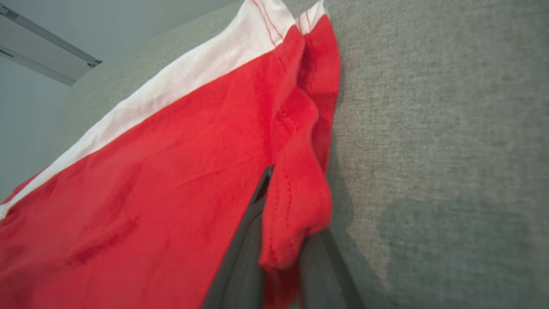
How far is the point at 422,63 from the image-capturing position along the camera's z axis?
0.088 meters

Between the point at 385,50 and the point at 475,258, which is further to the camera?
the point at 385,50

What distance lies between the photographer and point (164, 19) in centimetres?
53.3

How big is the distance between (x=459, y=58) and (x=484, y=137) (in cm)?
3.5

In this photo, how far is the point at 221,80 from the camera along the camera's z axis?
0.463ft

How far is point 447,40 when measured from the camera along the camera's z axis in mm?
86

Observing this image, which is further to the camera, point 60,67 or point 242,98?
point 60,67

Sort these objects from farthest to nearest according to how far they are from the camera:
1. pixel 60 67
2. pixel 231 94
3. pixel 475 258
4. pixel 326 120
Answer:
1. pixel 60 67
2. pixel 231 94
3. pixel 326 120
4. pixel 475 258

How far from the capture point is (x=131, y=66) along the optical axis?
25.7 centimetres

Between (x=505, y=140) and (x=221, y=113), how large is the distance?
5.11 inches

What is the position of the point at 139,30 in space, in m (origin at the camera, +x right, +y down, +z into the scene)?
(-0.376, -0.341, 0.571)

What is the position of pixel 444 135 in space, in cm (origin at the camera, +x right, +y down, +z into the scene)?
(6.3, -0.6, 7.6)

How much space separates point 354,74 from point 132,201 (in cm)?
15.3

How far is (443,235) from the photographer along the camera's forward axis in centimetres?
6.7

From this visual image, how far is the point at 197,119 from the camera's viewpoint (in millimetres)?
141

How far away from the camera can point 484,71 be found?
76 millimetres

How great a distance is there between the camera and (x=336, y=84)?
0.330 ft

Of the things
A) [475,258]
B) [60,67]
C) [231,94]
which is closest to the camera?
[475,258]

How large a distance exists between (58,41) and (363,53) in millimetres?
934

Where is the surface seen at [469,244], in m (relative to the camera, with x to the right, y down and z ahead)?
(0.061, 0.029, 0.063)

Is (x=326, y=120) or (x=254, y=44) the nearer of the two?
(x=326, y=120)

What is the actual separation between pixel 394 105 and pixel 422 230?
0.162ft

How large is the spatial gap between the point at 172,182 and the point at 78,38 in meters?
0.811
